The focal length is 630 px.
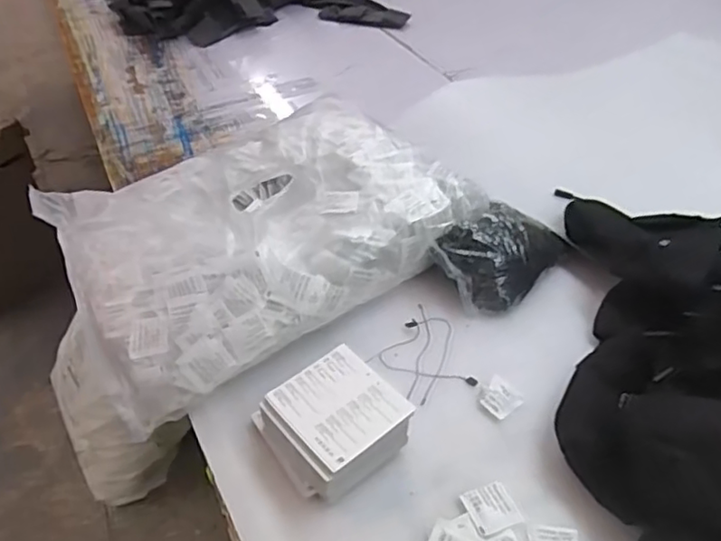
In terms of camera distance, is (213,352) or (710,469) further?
(213,352)

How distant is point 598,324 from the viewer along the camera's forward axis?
659mm

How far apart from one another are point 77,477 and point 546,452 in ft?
3.968

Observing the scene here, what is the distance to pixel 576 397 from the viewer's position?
0.570 meters

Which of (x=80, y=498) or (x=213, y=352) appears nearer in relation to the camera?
(x=213, y=352)

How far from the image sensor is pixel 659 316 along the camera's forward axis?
0.604 m

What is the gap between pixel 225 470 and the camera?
571 mm

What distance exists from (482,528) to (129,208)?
0.509 meters

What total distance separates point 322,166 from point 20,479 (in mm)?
1125

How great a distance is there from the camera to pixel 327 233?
2.204 feet

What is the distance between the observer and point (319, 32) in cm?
135.8

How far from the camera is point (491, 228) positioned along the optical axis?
2.290 ft

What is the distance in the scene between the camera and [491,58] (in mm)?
1949

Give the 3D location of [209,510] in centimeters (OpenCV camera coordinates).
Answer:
(-32.6, 51.8, 135.2)

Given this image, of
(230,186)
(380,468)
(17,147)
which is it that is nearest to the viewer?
(380,468)

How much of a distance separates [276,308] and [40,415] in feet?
3.947

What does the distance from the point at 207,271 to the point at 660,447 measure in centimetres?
42.5

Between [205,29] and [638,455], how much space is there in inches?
45.37

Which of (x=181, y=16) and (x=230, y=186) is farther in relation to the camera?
(x=181, y=16)

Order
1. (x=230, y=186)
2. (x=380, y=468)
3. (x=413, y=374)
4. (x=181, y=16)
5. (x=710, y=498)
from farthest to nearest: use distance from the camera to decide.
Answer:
1. (x=181, y=16)
2. (x=230, y=186)
3. (x=413, y=374)
4. (x=380, y=468)
5. (x=710, y=498)

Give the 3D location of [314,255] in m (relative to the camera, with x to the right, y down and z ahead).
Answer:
(-0.048, -0.015, 0.651)

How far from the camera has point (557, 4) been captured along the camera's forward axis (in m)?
1.875

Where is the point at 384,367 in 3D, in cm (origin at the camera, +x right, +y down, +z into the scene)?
(2.4, 9.9, 64.4)
